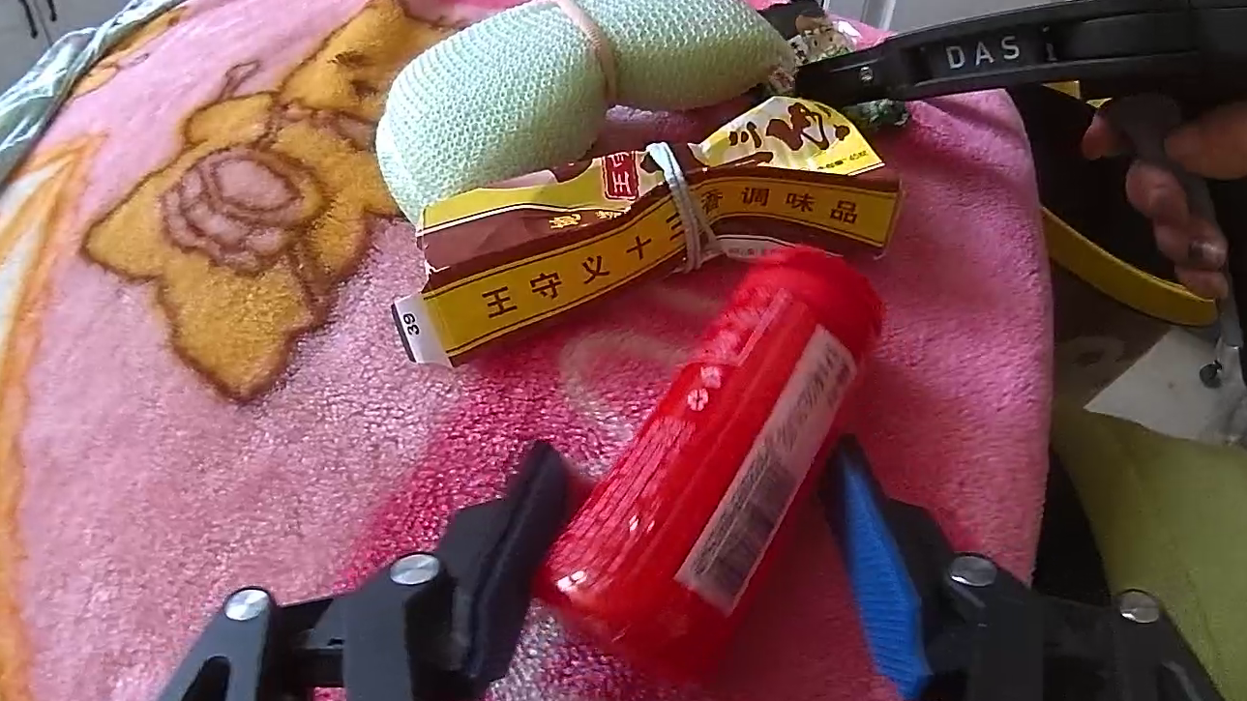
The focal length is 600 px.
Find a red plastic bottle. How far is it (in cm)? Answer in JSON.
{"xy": [663, 562], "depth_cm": 8.4}
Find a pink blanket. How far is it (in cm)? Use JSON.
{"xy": [194, 395], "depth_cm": 12.0}
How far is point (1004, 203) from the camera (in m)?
0.187
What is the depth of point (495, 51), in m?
0.162
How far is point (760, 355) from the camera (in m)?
0.105
